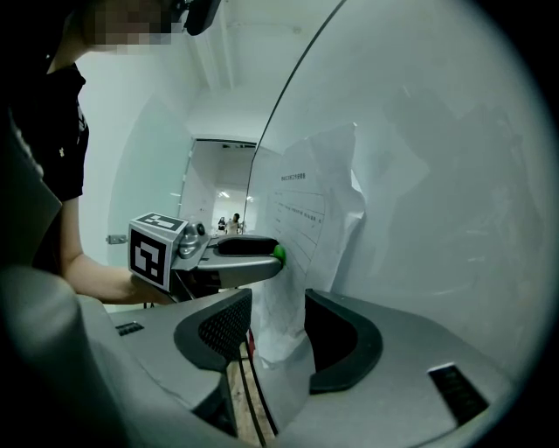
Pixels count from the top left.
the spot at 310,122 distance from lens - 14.7 cm
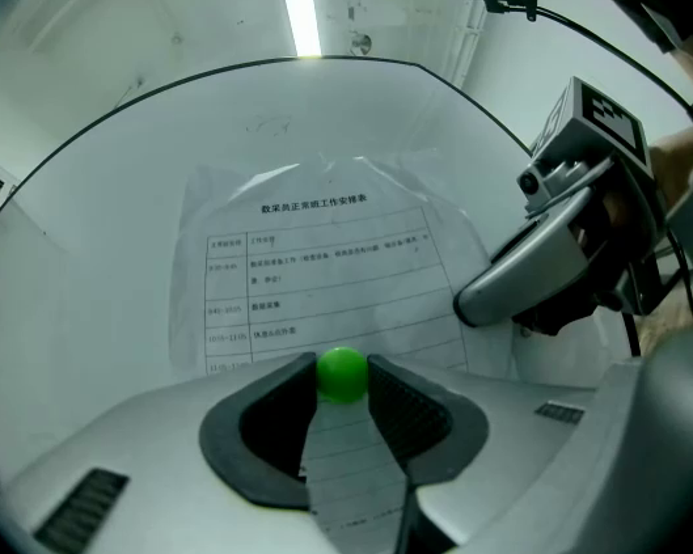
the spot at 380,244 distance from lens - 13.9 cm
